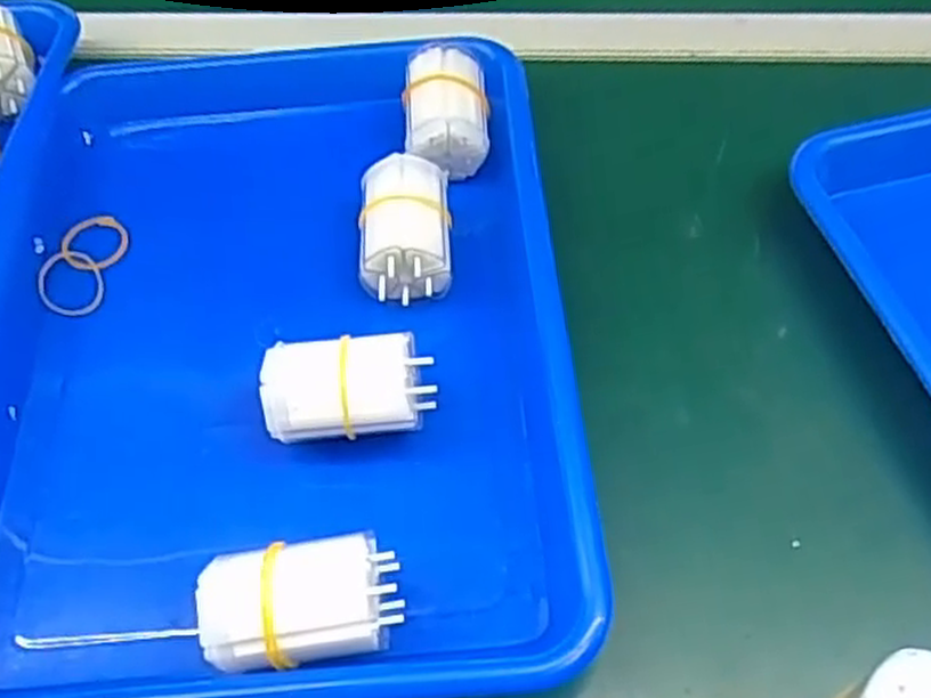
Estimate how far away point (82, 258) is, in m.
0.427
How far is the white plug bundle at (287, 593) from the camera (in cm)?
30.8
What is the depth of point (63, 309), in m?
0.416
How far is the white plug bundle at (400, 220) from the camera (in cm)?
40.2
